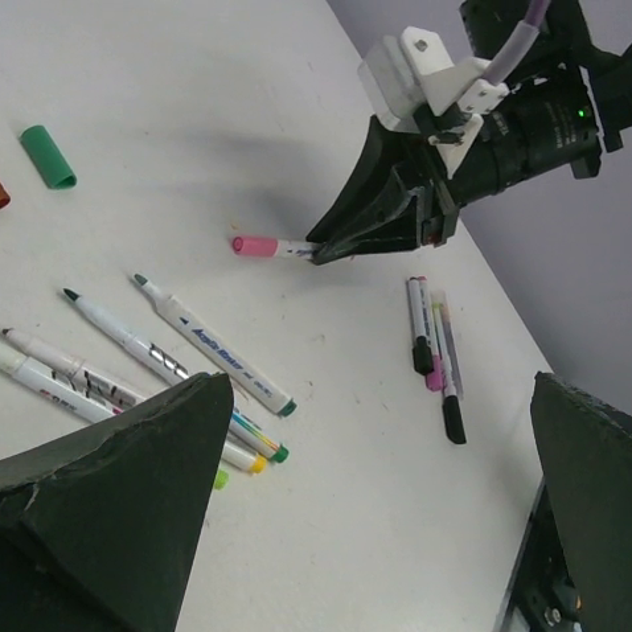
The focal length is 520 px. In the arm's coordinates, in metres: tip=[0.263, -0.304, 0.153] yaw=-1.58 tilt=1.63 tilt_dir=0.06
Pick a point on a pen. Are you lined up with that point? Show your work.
Pen: pixel (169, 307)
Where the gripper would land if lowered vertically: (141, 519)
Error right in the picture ≈ -0.027 m, ignoring height (the point only appears right of the landing spot because of the viewpoint)
Error up in the picture ≈ 0.100 m
Picture right, in the arm's axes = (cos(yaw), sin(yaw)) = (cos(-1.58), sin(-1.58)) = (-0.009, -1.000)
Picture up, in the arm's axes = (-sin(yaw), cos(yaw)) = (1.000, -0.009)
Move = error right × picture right + error up × picture up = -0.027 × (-0.009, -1.000) + 0.100 × (1.000, -0.009) = (0.100, 0.026) m
New position = tip + move = (0.263, -0.304) + (0.100, 0.026) = (0.363, -0.278) m
Distance to move = √(0.100² + 0.026²) = 0.103 m
Lined up (within 0.02 m)? 0.103 ≥ 0.02, so no
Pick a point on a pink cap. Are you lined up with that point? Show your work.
Pink cap: pixel (246, 245)
Where the gripper would land if lowered vertically: (141, 519)
Error right in the picture ≈ 0.002 m
Error up in the picture ≈ 0.180 m
Picture right, in the arm's axes = (cos(yaw), sin(yaw)) = (cos(-1.58), sin(-1.58)) = (-0.009, -1.000)
Picture up, in the arm's axes = (-sin(yaw), cos(yaw)) = (1.000, -0.009)
Move = error right × picture right + error up × picture up = 0.002 × (-0.009, -1.000) + 0.180 × (1.000, -0.009) = (0.180, -0.004) m
New position = tip + move = (0.263, -0.304) + (0.180, -0.004) = (0.443, -0.308) m
Distance to move = √(0.180² + (-0.004)²) = 0.180 m
Lined up (within 0.02 m)? 0.180 ≥ 0.02, so no
